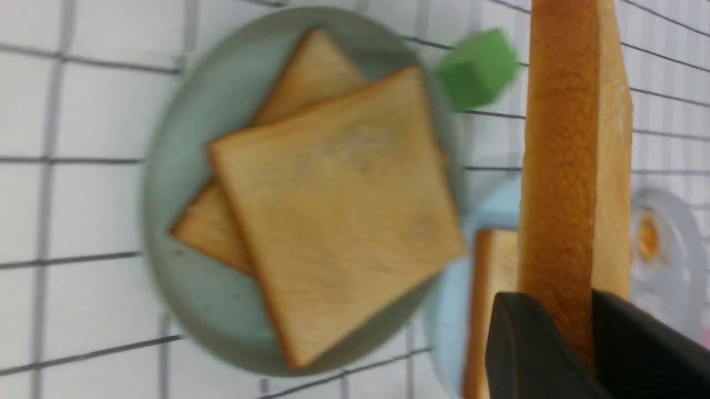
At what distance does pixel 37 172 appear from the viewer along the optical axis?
197mm

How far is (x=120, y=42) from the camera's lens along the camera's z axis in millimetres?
208

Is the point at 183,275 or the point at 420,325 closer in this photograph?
the point at 183,275

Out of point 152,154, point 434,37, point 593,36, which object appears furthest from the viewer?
point 434,37

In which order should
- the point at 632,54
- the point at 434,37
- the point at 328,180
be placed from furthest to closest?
the point at 632,54 → the point at 434,37 → the point at 328,180

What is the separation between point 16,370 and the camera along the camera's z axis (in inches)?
7.72

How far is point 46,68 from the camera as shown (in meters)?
0.194

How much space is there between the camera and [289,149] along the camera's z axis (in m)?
0.222

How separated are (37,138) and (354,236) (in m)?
0.138

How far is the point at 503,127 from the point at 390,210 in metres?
0.145

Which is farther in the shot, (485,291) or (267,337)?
(485,291)

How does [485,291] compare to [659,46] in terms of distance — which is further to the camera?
[659,46]

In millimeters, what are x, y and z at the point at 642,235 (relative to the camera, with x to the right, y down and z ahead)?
(259, 27, 459)

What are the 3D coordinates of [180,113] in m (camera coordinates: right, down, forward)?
(-0.077, -0.040, 0.217)

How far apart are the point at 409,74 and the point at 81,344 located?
194mm

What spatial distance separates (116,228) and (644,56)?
46.9cm

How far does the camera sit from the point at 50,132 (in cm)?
19.8

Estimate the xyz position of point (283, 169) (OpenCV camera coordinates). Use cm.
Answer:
(-3.3, -1.6, 22.1)

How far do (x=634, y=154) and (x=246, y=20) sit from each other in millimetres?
381

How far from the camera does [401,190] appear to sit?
258 mm

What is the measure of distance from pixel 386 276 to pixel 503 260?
11.1 centimetres

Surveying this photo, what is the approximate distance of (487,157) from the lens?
347 mm

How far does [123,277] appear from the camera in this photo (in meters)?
0.217
